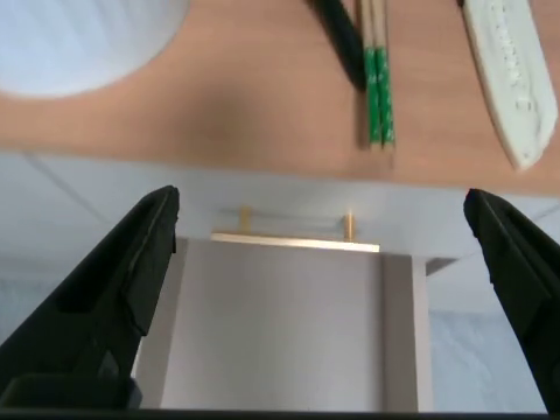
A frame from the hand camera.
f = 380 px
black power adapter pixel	Not in view
chopsticks pixel	x=377, y=70
